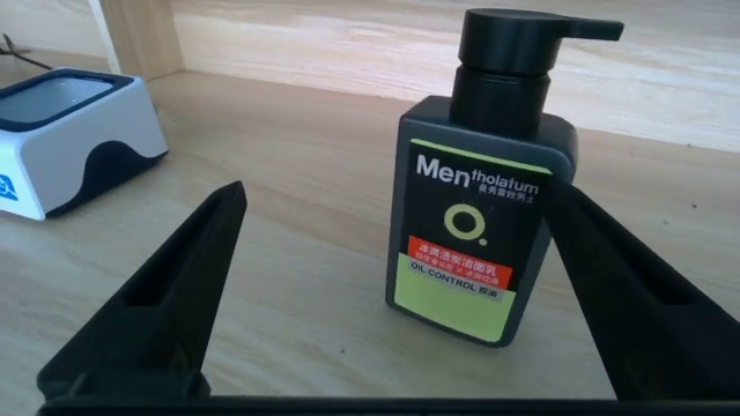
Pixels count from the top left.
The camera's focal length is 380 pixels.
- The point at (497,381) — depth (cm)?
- The point at (497,381) has a depth from the camera of 15.9 cm.
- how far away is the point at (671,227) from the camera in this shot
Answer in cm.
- Along the camera's viewing axis, the point at (671,227) is 25.8 cm out.
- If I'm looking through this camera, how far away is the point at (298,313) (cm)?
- From the lens, the point at (298,313) is about 18.7 cm away.
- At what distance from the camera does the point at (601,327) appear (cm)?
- The point at (601,327) has a depth from the camera of 8.9 cm.
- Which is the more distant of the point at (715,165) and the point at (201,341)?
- Comparing how far the point at (715,165) and the point at (201,341) are from the camera, the farther is the point at (715,165).
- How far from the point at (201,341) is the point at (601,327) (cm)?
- Straight-line distance, the point at (601,327) to the point at (201,341): 9.4 cm.
